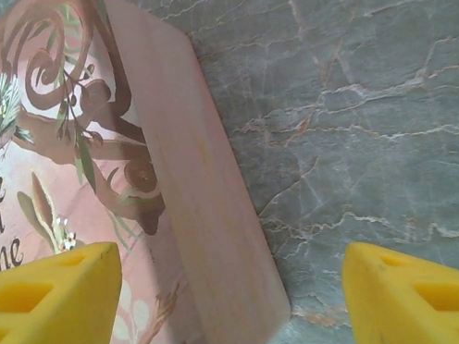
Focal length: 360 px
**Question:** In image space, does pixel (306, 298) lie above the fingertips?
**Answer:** No

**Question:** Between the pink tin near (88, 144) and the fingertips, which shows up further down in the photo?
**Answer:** The fingertips

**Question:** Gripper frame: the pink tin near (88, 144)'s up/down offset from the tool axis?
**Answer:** Up: 11 mm

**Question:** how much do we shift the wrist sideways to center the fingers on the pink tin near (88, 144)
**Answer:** Left: 50 mm

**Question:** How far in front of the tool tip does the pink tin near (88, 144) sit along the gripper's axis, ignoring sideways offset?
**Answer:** 40 mm

